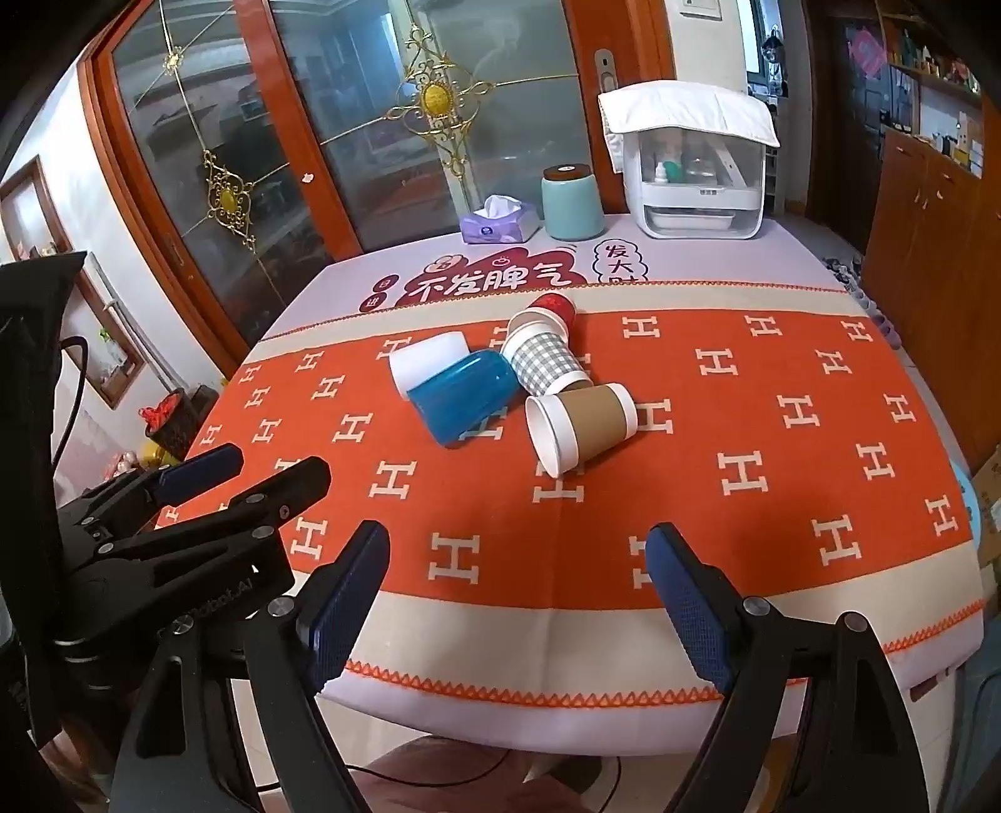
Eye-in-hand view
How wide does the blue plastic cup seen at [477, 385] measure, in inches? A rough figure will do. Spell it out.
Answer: Three inches
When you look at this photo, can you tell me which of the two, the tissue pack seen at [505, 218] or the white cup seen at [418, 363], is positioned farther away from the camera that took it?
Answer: The tissue pack
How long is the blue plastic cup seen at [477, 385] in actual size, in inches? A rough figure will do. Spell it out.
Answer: Four inches
